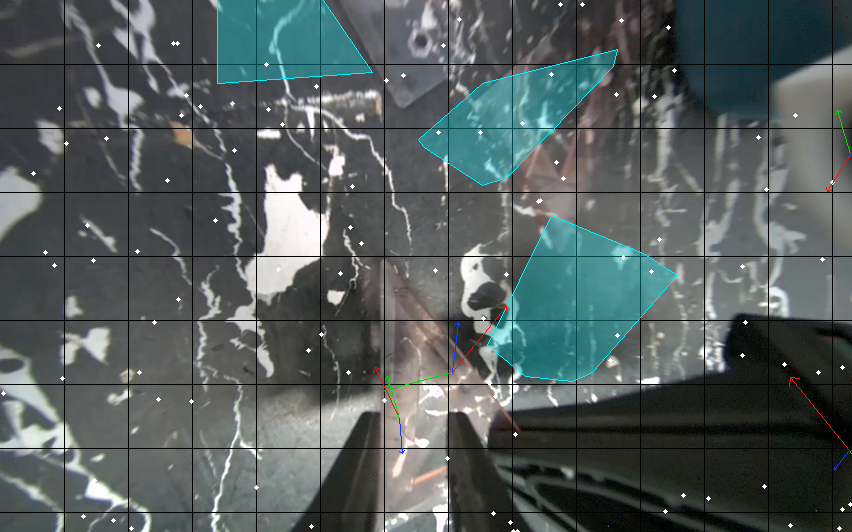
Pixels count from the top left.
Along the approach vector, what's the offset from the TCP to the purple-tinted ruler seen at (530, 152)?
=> 6.2 centimetres.
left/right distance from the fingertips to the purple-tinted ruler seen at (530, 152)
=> Right: 4.6 centimetres.
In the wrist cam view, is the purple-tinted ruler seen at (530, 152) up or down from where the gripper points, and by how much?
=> Up: 7.0 centimetres.
